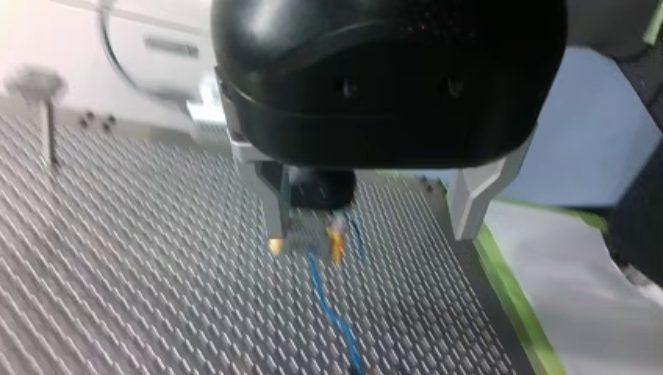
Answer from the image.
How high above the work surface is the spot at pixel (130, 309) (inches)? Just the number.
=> 0.0
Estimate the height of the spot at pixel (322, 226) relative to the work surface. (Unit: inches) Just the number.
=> 4.7
